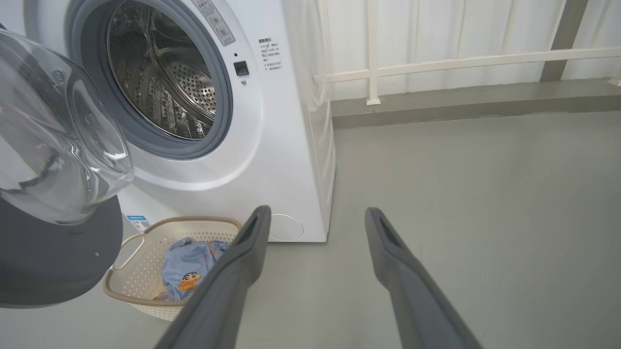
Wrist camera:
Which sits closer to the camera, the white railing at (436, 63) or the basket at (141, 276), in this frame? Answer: the basket
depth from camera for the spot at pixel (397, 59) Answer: approx. 43.6 in
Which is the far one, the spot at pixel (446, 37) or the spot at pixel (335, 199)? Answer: the spot at pixel (446, 37)
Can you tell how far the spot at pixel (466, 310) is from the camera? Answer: approx. 17.5 in
